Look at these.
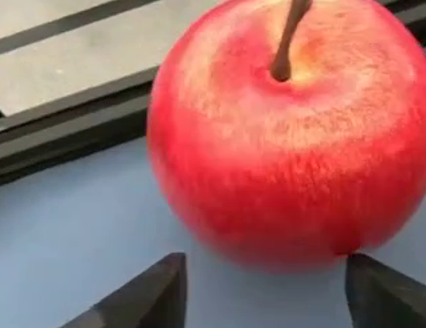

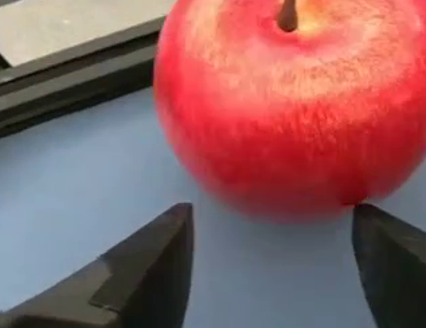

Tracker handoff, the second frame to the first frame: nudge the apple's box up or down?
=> down
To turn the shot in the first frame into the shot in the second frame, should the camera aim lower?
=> yes
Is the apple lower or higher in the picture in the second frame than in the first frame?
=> higher
